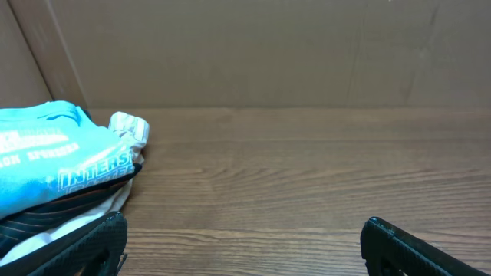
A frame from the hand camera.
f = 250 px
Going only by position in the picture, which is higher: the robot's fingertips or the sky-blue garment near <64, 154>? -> the sky-blue garment near <64, 154>
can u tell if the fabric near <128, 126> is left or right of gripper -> left
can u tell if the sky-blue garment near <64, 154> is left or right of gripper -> left
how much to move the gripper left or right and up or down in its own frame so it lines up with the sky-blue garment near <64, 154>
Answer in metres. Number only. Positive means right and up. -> (-0.186, -0.053)
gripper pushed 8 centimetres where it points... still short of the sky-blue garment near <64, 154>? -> yes
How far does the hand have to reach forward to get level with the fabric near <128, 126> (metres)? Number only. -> 0.296
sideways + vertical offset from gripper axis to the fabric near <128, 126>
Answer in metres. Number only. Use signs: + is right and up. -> (-0.190, -0.085)
